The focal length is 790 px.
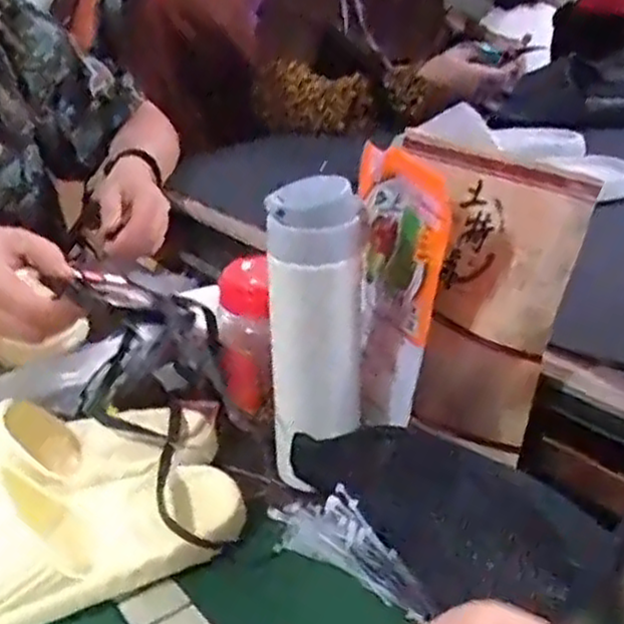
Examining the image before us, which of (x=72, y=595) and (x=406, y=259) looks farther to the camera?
(x=406, y=259)

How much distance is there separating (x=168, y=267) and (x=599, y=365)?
56.6 cm

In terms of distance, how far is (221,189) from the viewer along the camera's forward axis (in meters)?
1.494

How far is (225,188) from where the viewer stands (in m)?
1.497

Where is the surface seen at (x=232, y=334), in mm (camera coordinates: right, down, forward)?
(-63, 18, 625)

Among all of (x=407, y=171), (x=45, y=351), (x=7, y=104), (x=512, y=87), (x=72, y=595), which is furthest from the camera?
(x=512, y=87)

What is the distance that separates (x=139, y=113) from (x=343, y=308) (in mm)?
597

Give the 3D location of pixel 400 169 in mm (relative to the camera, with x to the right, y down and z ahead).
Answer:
(62, -100, 552)

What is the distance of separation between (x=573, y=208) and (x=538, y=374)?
4.41 inches

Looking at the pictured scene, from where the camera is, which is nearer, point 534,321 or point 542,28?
point 534,321

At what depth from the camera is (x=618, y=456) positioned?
0.509 m

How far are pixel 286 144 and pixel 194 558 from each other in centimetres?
90.6

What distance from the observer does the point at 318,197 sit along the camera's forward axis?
19.44 inches

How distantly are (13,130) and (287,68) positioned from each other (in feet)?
1.292

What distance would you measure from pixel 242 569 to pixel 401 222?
260 mm

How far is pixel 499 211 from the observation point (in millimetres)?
533

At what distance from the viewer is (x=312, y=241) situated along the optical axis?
19.90 inches

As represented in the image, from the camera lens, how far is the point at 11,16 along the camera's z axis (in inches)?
36.76

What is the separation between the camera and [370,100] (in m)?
1.093

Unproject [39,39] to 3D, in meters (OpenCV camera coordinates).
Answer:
(-0.328, -0.328, 0.958)

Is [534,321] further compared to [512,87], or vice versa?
[512,87]

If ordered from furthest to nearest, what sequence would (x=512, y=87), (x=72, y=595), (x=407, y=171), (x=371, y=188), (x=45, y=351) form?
(x=512, y=87)
(x=45, y=351)
(x=371, y=188)
(x=407, y=171)
(x=72, y=595)

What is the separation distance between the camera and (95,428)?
0.622 meters
